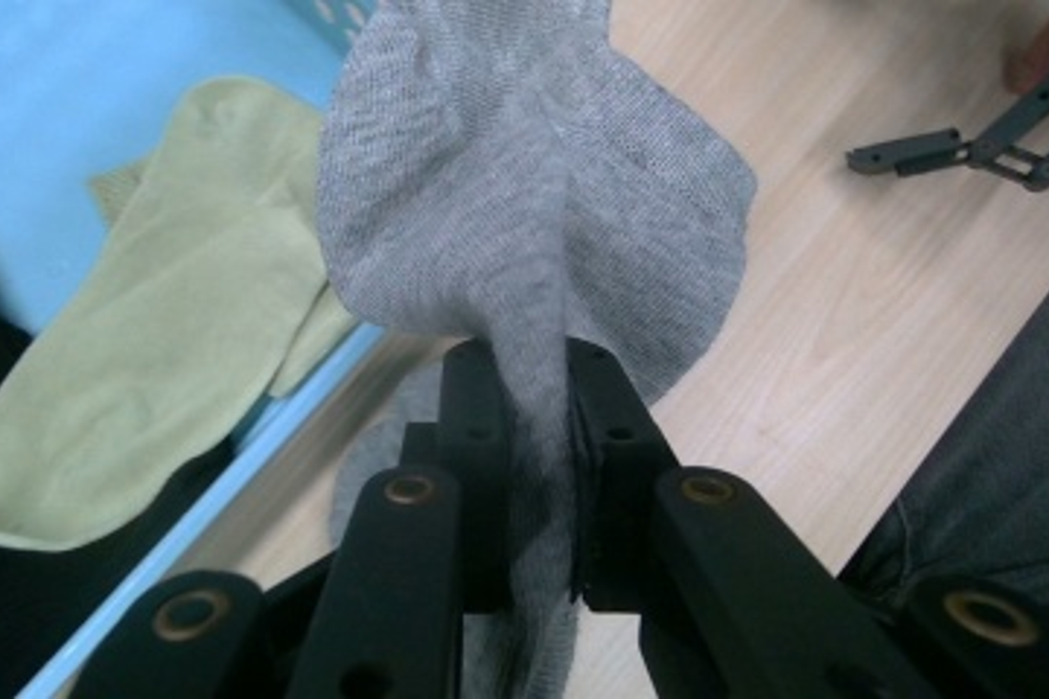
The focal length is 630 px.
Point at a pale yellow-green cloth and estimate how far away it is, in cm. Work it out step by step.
Location: (187, 330)
Edge pixels: (83, 288), (258, 398)
Size in pixels = √((258 − 83)² + (398 − 288)²) = 207 px
Physical size ≈ 7.7 cm
Depth = focal length × physical size ÷ size in pixels = 630 × 7.7 ÷ 207 = 23.4 cm
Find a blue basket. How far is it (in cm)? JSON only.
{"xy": [16, 94], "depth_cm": 23.2}
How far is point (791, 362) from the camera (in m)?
0.281
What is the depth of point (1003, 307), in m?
0.299
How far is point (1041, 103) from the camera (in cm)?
24.0
